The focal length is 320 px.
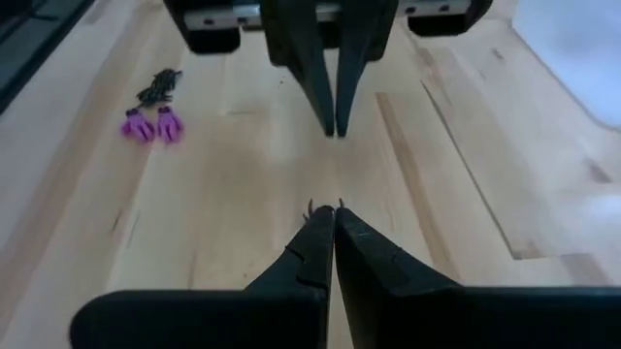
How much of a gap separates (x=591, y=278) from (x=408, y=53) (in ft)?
0.74

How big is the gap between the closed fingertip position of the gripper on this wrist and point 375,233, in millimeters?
25

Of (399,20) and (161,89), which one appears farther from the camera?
(399,20)

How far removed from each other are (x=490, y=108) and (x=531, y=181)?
0.07 m

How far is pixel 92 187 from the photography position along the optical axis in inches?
8.36

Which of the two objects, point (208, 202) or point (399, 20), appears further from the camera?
point (399, 20)

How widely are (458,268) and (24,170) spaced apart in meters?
0.29

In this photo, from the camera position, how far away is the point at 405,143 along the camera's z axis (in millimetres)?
228

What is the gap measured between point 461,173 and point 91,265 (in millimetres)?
232

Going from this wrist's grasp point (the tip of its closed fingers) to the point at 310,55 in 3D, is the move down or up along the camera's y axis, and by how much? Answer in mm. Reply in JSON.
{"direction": "up", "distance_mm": 79}

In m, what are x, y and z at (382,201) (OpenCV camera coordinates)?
(0.047, 0.017, 0.198)

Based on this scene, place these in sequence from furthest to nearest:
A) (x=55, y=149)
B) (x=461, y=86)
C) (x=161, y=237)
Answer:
(x=461, y=86) > (x=55, y=149) > (x=161, y=237)

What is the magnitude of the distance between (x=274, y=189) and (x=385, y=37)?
0.12 meters

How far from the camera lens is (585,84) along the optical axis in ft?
0.86

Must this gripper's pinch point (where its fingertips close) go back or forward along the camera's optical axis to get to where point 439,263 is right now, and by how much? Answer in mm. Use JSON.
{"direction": "forward", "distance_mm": 62}

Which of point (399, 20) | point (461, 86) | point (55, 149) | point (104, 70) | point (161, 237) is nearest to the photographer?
point (161, 237)

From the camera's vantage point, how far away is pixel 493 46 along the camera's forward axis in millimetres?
307

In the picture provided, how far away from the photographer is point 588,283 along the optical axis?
0.16m

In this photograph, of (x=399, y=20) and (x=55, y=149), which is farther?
(x=399, y=20)

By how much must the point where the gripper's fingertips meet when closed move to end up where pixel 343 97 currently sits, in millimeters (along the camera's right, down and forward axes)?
(8, -57, 50)

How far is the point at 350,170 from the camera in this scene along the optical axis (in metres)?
0.21

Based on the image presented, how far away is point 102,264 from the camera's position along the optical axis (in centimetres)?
17.7

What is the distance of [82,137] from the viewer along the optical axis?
0.24 m

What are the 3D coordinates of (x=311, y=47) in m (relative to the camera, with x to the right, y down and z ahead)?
(0.003, -0.066, 0.164)

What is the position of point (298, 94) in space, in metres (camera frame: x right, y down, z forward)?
(-0.007, -0.067, 0.268)

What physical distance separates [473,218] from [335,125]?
3.94 inches

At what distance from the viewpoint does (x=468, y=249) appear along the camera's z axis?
0.17m
